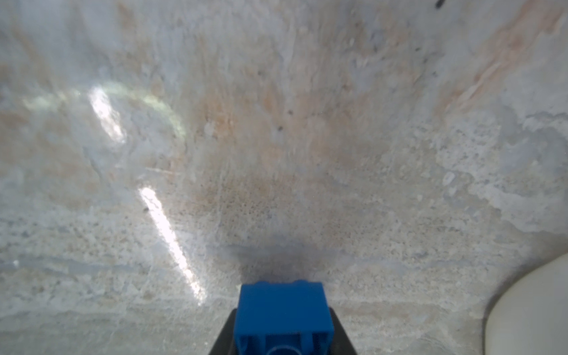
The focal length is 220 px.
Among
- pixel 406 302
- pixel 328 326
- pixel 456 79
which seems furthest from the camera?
pixel 406 302

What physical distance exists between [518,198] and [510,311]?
2.57 inches

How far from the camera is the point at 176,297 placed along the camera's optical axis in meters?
0.099

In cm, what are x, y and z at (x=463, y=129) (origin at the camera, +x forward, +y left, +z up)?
(10.0, -7.8, 1.9)

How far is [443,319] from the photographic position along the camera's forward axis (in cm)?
14.1

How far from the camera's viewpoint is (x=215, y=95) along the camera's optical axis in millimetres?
77

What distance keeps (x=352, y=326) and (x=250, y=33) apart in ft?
0.473

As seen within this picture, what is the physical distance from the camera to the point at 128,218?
0.276 ft

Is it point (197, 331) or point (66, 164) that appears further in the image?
point (197, 331)

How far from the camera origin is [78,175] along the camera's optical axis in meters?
0.076

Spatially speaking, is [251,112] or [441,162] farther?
[441,162]

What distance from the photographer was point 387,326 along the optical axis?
0.133m

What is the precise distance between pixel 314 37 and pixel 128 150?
0.236 ft

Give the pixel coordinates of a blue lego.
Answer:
[283, 320]

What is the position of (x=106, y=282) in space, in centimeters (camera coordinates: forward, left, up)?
(9.0, 7.4, -4.1)

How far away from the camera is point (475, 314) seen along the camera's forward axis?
145 millimetres

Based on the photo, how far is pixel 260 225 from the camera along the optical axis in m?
0.095

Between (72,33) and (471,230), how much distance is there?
18.1 cm
